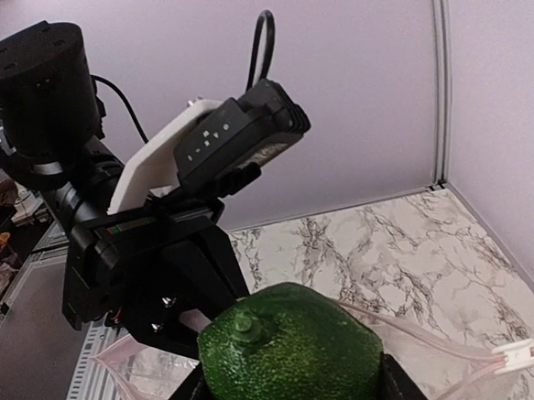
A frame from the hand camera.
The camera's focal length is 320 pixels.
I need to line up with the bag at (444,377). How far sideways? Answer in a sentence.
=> Taken left-right from the claw, the bag at (444,377) is located 218mm right.
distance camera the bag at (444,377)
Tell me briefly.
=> Measured from the camera, the bag at (444,377) is 358mm away.
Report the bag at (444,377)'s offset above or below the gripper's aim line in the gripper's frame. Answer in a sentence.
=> The up/down move of the end effector in its own frame that lines it up with the bag at (444,377) is 267mm down.
